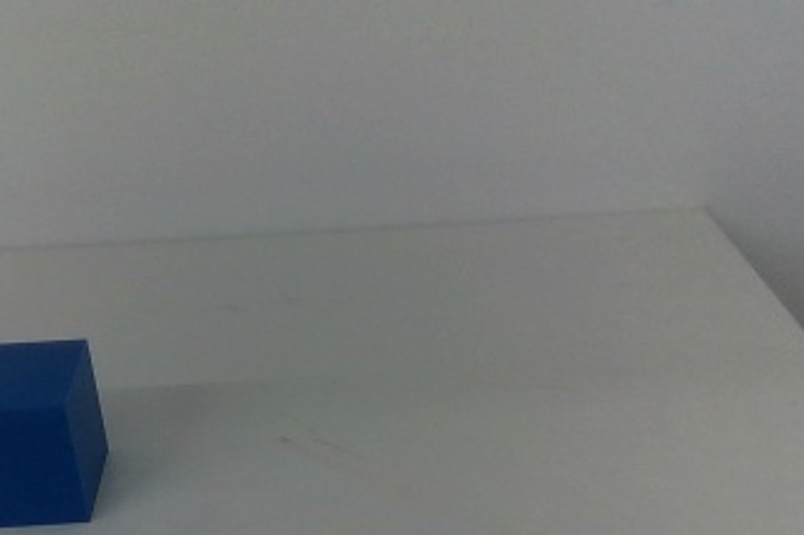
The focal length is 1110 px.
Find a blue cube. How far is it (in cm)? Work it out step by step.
Pixel: (13, 420)
Endpoints: (7, 343), (19, 523)
Size in the image = √((19 - 7)² + (523 - 343)²) = 180 px
Actual size ≈ 6.7 cm
Depth = focal length × actual size / size in the image = 1110 × 6.7 / 180 = 41.3 cm
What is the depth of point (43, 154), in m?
0.633
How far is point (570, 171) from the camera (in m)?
0.634
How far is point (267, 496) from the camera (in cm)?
41.6
